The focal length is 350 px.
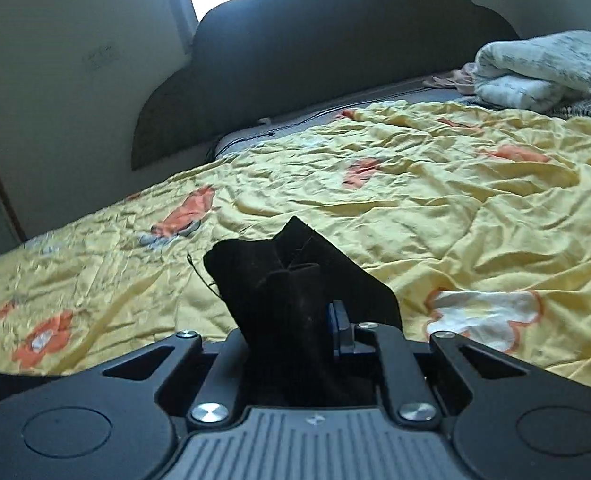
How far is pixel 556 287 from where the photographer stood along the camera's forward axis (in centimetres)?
16.7

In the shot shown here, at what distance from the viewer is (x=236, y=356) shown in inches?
3.21

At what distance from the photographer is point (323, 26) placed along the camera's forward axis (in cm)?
129.7

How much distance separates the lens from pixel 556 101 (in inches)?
21.72

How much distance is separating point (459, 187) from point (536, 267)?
0.423ft

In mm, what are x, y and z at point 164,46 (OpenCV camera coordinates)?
(-568, -809, 1254)

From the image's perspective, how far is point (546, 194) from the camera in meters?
0.240

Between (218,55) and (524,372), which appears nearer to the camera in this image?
(524,372)

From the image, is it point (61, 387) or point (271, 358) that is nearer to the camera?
point (61, 387)

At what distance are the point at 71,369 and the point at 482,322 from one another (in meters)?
0.320

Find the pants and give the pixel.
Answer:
(290, 269)

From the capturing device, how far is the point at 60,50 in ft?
3.763

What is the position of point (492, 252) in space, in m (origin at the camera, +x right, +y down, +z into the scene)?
(0.134, 0.010, 0.215)

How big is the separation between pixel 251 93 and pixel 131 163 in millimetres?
603

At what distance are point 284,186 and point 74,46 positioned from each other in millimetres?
1421

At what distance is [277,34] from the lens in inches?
50.57

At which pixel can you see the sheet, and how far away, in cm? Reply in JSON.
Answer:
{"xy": [460, 202], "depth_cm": 27.3}

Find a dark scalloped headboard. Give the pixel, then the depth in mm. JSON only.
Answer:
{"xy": [343, 18], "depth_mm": 1294}

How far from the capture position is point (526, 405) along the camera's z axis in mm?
52

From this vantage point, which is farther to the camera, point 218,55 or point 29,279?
point 218,55
